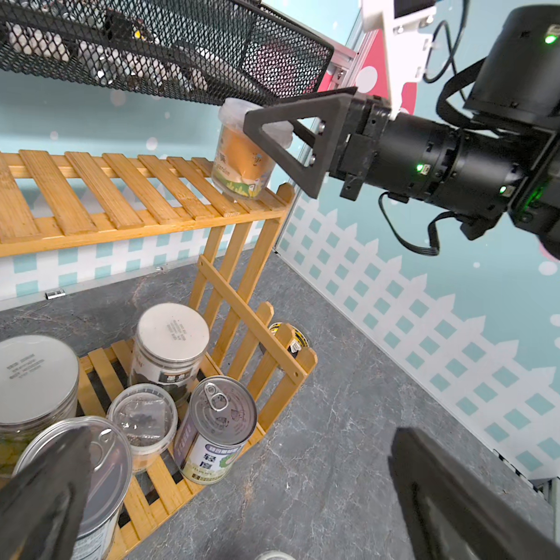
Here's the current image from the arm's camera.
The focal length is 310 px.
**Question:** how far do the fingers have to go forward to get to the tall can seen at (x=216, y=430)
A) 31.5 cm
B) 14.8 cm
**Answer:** B

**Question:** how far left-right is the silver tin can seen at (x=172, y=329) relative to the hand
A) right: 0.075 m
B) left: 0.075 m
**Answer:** B

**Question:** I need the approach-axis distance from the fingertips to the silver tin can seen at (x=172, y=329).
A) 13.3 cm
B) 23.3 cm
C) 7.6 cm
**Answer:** B

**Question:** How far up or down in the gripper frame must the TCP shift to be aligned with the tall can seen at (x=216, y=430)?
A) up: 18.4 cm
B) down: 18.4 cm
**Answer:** B

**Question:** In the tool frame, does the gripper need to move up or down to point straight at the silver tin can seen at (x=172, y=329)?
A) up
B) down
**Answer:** B

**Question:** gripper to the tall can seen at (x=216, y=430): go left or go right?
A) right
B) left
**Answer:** B

